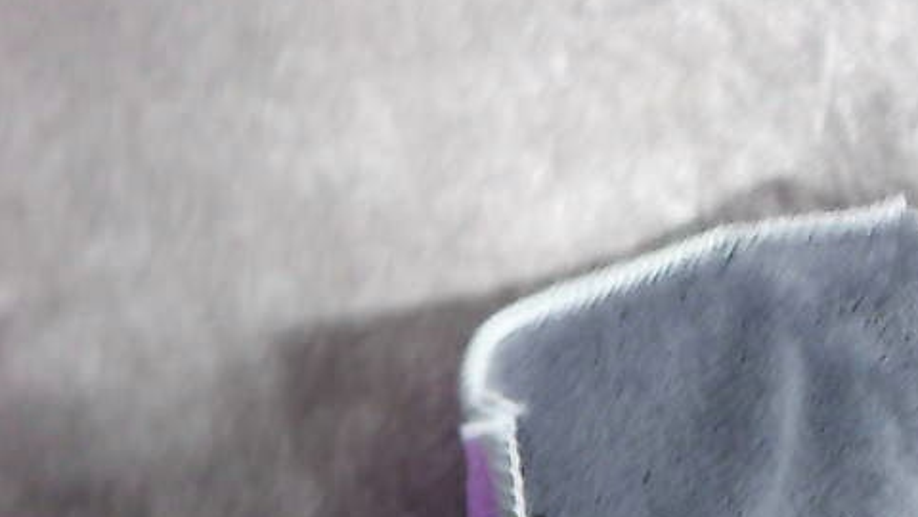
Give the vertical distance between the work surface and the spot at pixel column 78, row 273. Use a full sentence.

The spot at pixel column 78, row 273 is 0.0 centimeters above the work surface.

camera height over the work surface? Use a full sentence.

The lens's height over the work surface is 12.9 centimeters.

